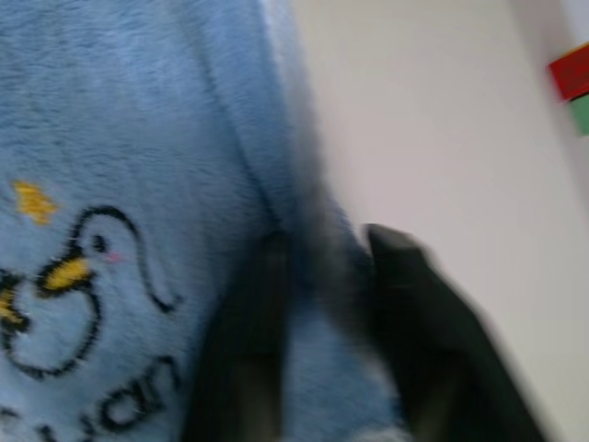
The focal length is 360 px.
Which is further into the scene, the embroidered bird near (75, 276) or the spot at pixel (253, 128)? the spot at pixel (253, 128)
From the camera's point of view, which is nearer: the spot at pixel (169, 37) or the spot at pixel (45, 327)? the spot at pixel (45, 327)
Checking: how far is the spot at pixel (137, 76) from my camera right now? 8.3 cm
